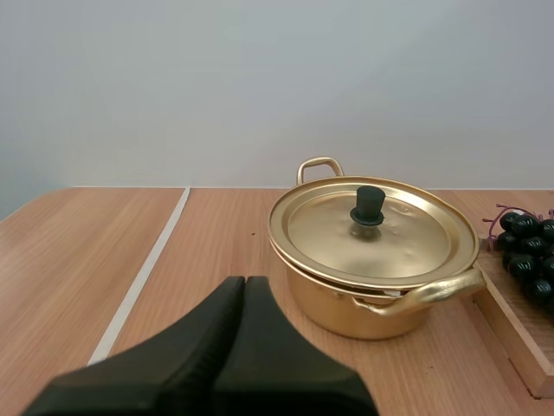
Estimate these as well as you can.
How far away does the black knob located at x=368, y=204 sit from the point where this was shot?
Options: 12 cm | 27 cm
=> 27 cm
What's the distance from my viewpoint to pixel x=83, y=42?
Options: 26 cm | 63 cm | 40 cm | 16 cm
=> 40 cm
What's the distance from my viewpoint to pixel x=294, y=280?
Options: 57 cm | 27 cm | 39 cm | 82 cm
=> 27 cm
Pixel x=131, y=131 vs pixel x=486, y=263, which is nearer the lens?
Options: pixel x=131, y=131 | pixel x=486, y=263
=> pixel x=486, y=263
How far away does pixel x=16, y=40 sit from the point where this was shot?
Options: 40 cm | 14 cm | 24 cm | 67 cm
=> 40 cm
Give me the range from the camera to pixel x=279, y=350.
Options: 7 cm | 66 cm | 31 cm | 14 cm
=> 7 cm
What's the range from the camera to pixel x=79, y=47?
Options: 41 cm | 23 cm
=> 41 cm
